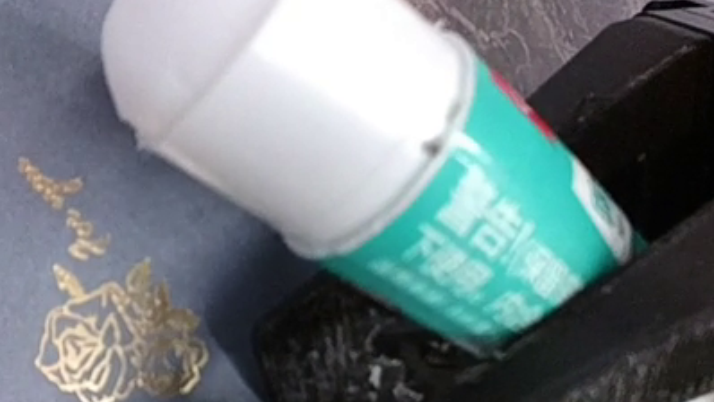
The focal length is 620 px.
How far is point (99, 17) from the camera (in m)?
0.071
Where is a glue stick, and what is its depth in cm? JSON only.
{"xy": [269, 65], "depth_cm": 3.7}
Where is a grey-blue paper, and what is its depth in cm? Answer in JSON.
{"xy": [54, 297], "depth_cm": 6.4}
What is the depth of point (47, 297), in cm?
6.3
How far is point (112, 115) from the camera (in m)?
0.071
